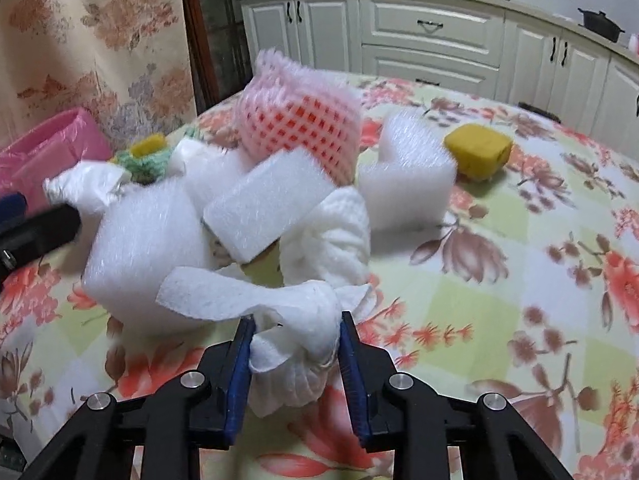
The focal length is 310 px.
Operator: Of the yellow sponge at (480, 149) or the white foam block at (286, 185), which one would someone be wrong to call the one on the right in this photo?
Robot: the white foam block
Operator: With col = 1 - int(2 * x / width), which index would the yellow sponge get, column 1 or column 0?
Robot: column 0
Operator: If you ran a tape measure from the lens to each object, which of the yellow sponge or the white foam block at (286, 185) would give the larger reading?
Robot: the yellow sponge
